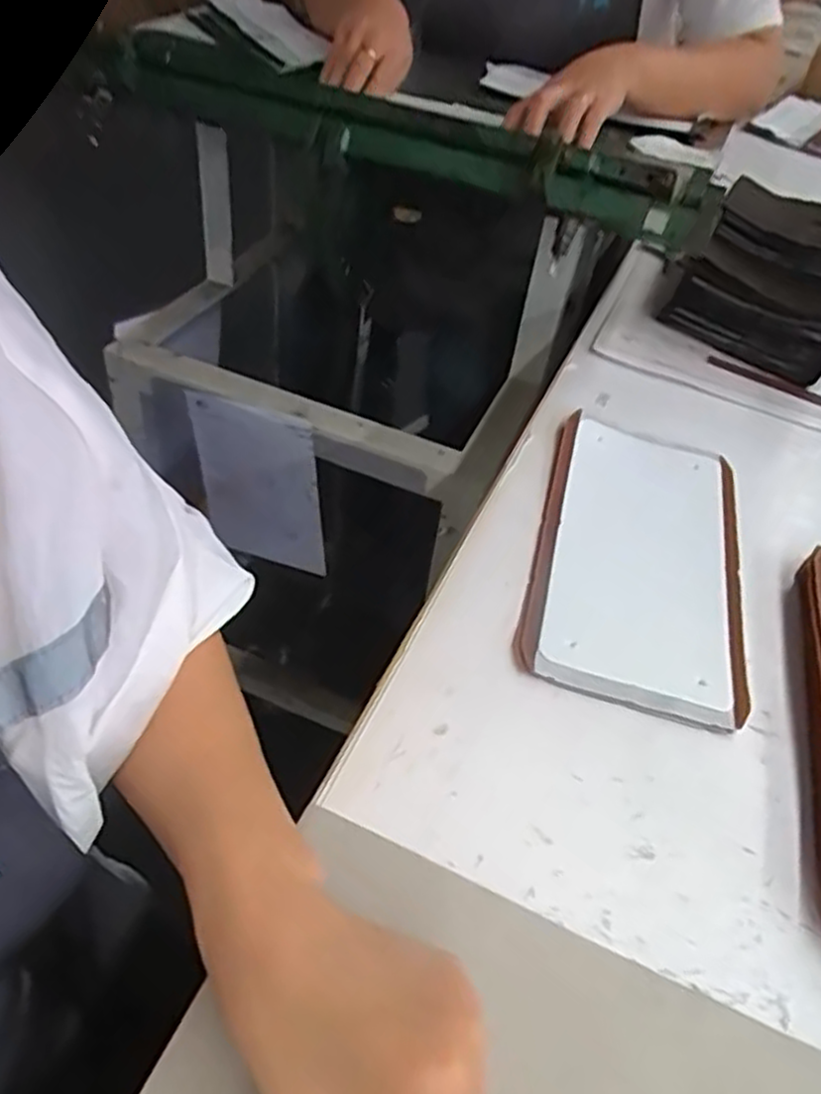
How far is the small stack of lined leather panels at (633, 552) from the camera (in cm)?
50.2
